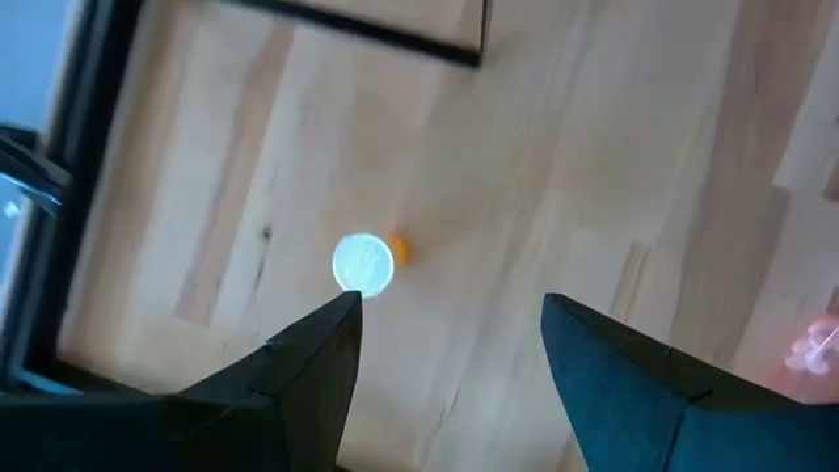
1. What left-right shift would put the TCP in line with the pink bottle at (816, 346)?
From here, 19.9 cm to the right.
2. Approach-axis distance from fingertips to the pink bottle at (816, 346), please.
9.5 cm from the fingertips.
